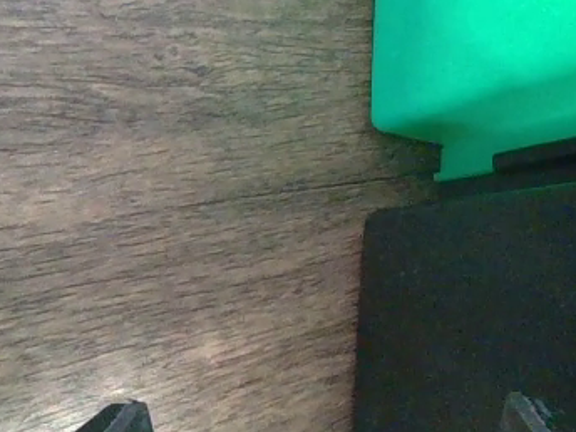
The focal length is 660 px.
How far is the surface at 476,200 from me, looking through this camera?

122 millimeters

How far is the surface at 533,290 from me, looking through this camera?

108 millimeters

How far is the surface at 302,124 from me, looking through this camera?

151 millimeters

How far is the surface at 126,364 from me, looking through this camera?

129 millimeters

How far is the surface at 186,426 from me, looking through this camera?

133 millimeters

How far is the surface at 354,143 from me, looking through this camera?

157 millimeters

